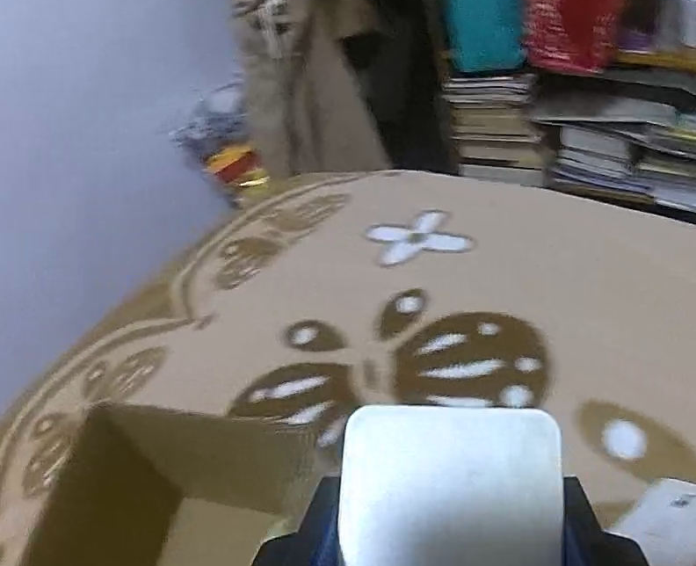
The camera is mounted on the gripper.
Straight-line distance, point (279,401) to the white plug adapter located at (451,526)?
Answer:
0.308 m
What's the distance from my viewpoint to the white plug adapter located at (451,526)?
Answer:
0.094 m
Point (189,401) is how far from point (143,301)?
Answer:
0.225 m
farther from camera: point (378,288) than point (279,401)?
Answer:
Yes
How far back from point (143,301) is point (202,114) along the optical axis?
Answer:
0.688 m
